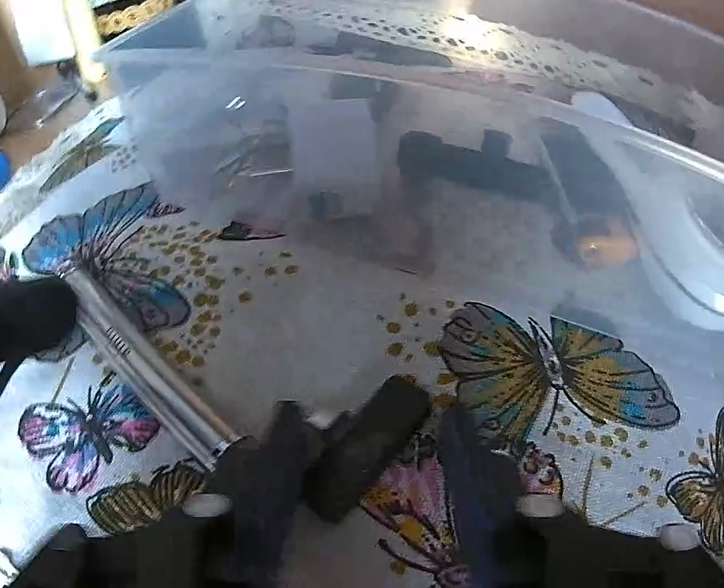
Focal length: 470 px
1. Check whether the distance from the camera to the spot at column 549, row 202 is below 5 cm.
No.
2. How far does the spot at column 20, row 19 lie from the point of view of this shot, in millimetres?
Looks like 275 mm.
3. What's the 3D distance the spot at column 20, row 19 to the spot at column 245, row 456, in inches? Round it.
~17 in
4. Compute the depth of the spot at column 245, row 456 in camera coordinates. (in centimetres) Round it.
I'd say 9 cm.
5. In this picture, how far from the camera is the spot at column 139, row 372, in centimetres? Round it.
Its depth is about 13 cm.
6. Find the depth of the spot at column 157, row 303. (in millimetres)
I'd say 154 mm.
